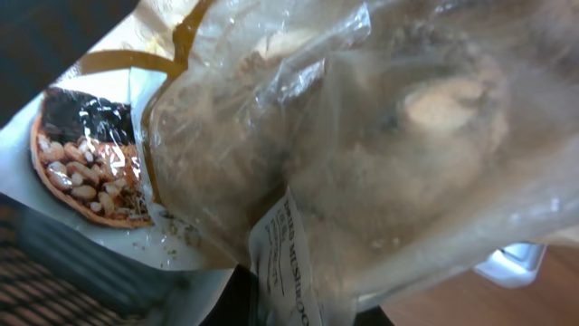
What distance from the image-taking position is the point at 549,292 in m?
0.553

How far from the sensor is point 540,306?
540 millimetres

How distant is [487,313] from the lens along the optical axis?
0.513m

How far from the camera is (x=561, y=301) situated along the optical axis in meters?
0.553
